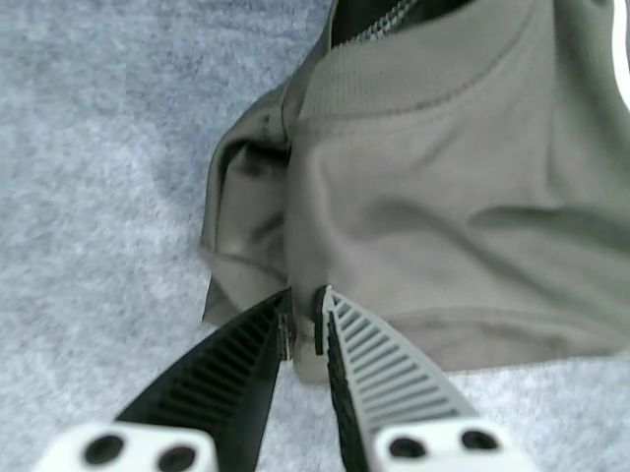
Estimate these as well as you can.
Looking at this photo, what's the depth of the spot at pixel (511, 380)? (in cm) Roughly is fine.

Roughly 23 cm.

Give the depth of the spot at pixel (398, 390) relative to the camera. (in cm) Roughly is fine.

Roughly 9 cm.

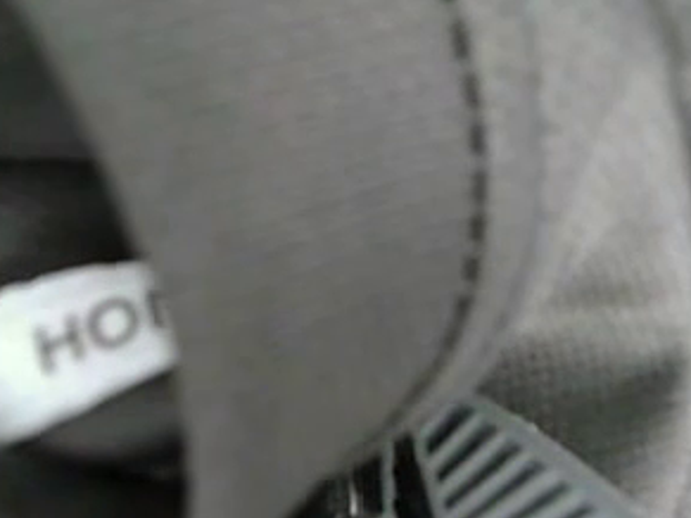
Looking at this photo, what's the depth of the spot at pixel (585, 502)? (in cm) Roughly is fine.

Roughly 10 cm.

Give the depth of the spot at pixel (525, 488) relative to the camera. (in cm) Roughly is fine.

Roughly 10 cm.

